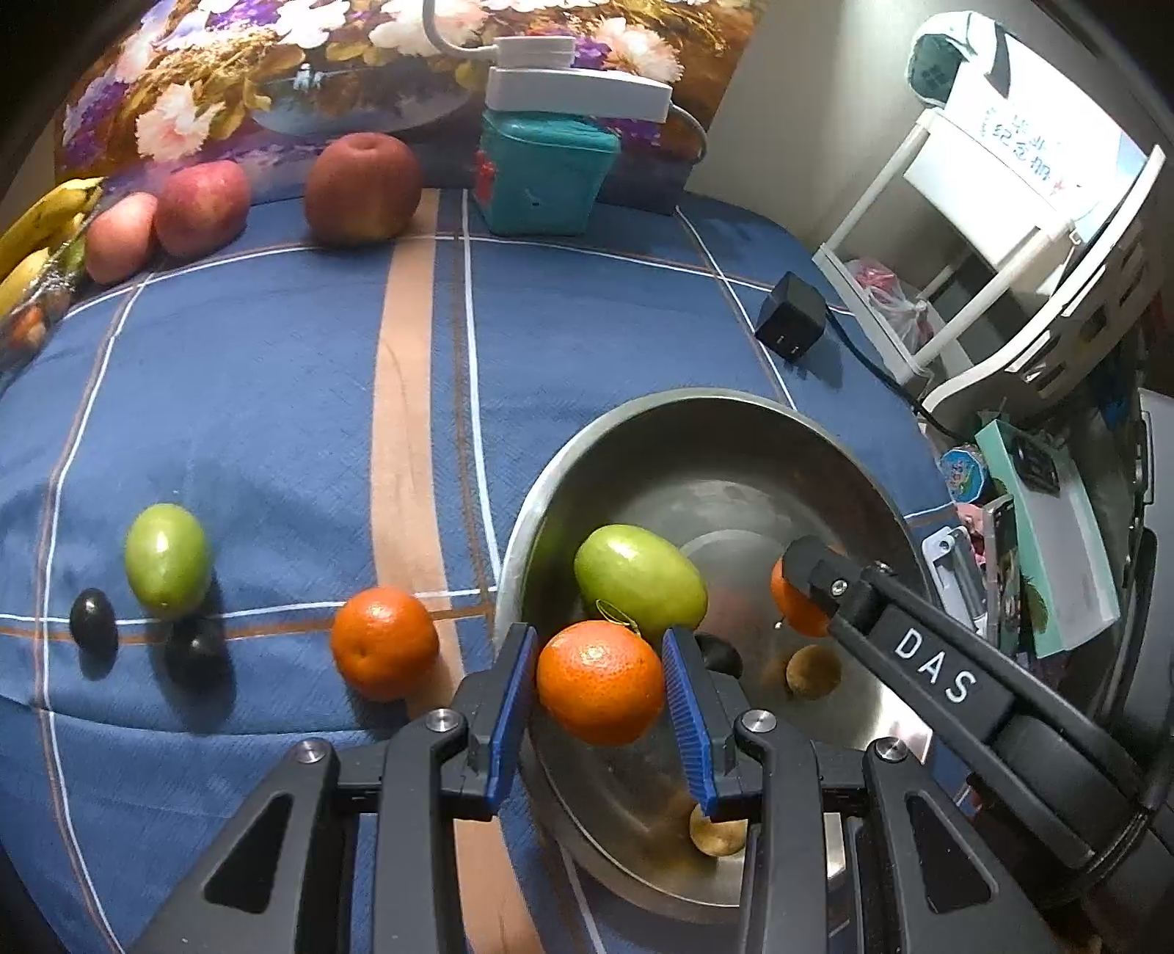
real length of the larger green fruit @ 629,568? Approx. 49 millimetres
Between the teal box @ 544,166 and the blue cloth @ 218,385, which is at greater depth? The teal box
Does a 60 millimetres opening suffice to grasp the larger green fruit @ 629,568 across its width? Yes
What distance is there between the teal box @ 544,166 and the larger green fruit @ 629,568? Approx. 243 millimetres
